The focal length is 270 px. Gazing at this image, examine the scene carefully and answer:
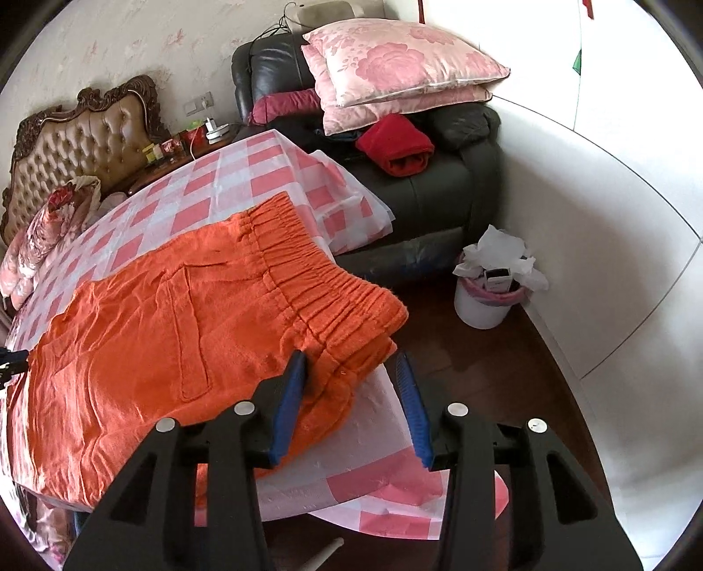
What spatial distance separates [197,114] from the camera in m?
1.072

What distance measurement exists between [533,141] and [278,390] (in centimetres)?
84.4

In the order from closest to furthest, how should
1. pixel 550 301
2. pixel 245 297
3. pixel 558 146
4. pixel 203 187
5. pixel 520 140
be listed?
1. pixel 245 297
2. pixel 203 187
3. pixel 558 146
4. pixel 520 140
5. pixel 550 301

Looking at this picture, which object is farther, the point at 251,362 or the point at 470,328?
the point at 470,328

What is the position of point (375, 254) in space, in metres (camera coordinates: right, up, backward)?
(0.065, 0.110, -0.799)

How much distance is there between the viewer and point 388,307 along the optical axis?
12.9cm

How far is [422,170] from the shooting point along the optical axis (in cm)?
66.7

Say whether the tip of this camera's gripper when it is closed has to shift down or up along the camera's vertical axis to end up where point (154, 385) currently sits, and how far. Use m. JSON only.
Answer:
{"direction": "down", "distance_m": 0.023}

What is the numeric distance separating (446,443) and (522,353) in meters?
0.902

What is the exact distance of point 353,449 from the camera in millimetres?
115

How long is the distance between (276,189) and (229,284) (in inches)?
6.28

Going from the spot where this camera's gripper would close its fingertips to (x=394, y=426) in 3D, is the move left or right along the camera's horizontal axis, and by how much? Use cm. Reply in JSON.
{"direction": "right", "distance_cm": 1.9}

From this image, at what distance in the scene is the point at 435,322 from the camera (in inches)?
35.15

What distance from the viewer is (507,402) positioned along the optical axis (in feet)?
2.232

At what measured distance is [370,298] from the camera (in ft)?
0.445

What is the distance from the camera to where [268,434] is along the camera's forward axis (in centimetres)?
6.9

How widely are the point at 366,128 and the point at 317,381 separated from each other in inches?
30.75

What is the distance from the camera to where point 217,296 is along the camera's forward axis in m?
0.162

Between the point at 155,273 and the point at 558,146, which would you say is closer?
the point at 155,273

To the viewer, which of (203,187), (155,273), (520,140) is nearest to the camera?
(155,273)

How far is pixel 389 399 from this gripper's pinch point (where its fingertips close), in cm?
2.5

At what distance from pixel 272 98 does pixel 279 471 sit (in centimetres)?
107.4

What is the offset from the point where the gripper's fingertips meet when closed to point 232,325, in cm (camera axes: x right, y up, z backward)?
(-7.2, 1.7, -1.7)

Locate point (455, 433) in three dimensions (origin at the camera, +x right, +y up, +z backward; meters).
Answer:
(0.030, -0.041, -0.067)

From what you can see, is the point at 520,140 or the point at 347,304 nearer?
the point at 347,304

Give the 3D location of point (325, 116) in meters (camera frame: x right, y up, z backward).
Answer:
(-0.084, 0.531, -0.694)

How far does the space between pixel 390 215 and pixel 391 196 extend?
0.051 metres
